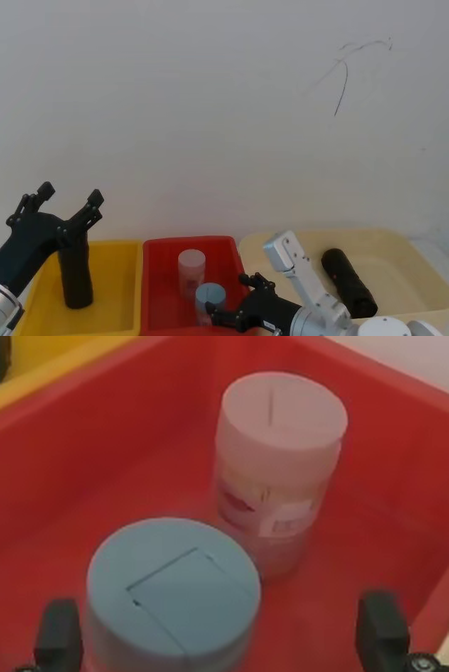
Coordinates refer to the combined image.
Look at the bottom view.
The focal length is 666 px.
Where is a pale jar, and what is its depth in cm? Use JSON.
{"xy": [280, 456], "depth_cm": 24.7}
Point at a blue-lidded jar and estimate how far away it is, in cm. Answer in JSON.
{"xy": [171, 601], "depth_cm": 18.6}
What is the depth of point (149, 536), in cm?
20.1
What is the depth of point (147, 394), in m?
0.328
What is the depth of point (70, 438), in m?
0.294
